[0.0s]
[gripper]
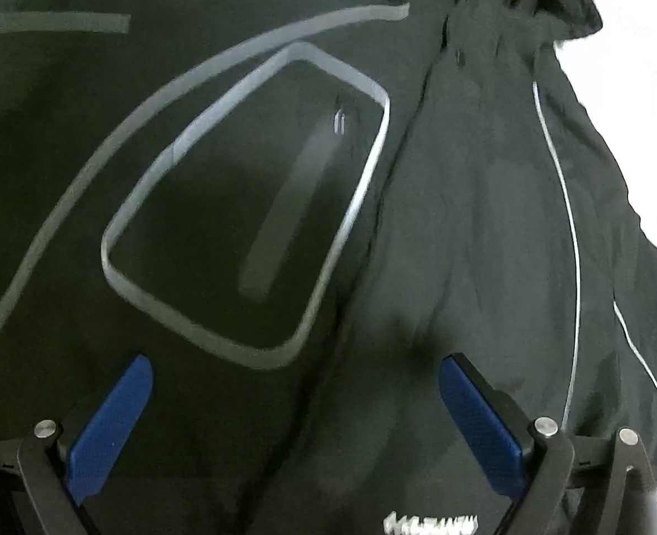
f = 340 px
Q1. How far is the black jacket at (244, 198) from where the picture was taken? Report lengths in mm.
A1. 173

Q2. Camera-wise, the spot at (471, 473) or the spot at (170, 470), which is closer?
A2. spot at (170, 470)

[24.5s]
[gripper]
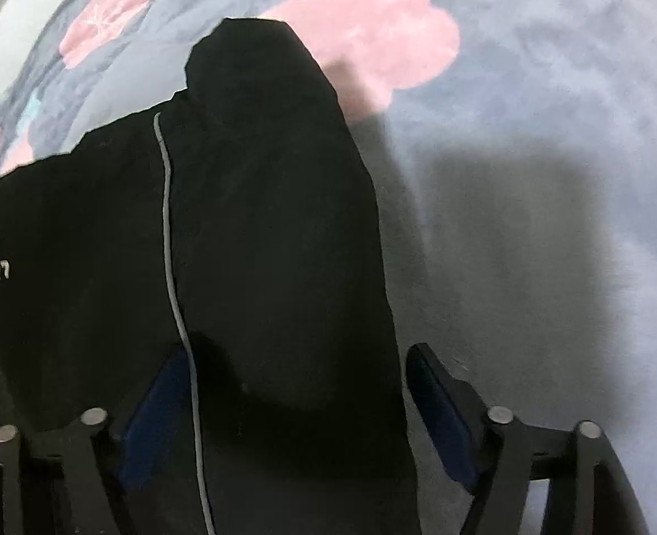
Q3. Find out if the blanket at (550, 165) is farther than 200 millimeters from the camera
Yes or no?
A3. No.

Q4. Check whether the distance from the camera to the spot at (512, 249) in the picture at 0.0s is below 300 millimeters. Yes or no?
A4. Yes.

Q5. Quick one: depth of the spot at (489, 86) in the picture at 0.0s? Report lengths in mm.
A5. 223

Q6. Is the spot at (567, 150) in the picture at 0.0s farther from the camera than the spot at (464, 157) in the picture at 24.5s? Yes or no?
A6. Yes.

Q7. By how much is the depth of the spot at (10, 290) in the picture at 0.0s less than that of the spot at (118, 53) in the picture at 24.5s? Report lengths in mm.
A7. 166

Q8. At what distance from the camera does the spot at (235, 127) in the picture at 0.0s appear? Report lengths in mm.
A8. 176

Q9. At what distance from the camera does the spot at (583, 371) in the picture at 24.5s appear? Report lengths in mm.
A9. 112

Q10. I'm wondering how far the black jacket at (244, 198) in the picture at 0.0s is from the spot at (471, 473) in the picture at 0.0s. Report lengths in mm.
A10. 221

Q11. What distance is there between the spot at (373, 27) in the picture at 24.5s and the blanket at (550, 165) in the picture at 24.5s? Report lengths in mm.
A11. 128

